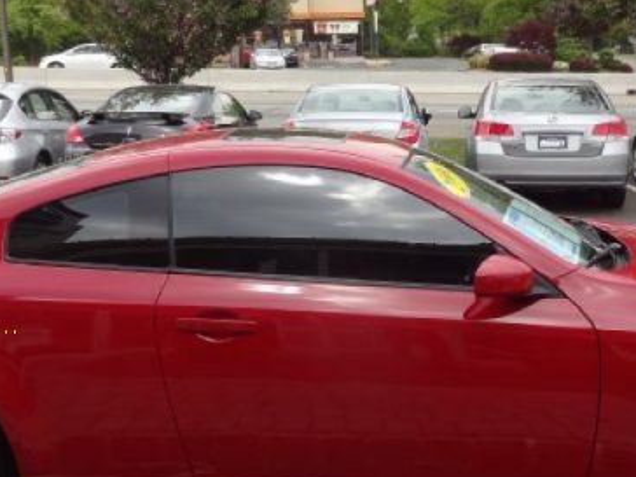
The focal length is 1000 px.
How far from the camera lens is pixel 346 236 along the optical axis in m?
3.38

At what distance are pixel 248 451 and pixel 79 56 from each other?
4502cm

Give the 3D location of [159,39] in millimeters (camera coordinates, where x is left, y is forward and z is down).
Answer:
(2947, 18795, -3719)

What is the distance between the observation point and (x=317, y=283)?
3321 mm

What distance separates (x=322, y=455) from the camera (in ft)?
10.9

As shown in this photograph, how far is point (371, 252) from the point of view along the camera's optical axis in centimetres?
336

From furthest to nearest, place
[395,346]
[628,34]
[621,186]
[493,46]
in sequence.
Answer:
[493,46]
[628,34]
[621,186]
[395,346]

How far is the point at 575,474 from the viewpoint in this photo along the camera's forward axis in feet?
10.6

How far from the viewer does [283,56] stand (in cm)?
5456

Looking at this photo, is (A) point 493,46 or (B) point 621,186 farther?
(A) point 493,46

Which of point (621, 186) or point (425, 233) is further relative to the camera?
point (621, 186)

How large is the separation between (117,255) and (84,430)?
60 centimetres

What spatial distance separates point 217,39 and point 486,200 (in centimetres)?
1623

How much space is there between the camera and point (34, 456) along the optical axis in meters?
3.43

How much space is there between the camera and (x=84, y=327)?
3.34 meters

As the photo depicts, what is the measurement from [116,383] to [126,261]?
0.42 m

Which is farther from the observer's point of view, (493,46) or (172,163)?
(493,46)

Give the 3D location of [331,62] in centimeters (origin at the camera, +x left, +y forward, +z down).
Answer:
(-83, 6224, -1097)

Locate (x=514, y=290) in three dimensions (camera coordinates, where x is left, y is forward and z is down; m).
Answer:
(-0.62, 3.15, 0.17)

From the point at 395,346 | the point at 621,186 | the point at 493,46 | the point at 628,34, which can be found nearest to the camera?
the point at 395,346

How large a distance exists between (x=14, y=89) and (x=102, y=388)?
9.37m

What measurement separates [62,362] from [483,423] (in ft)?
4.61

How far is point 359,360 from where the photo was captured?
3234 millimetres
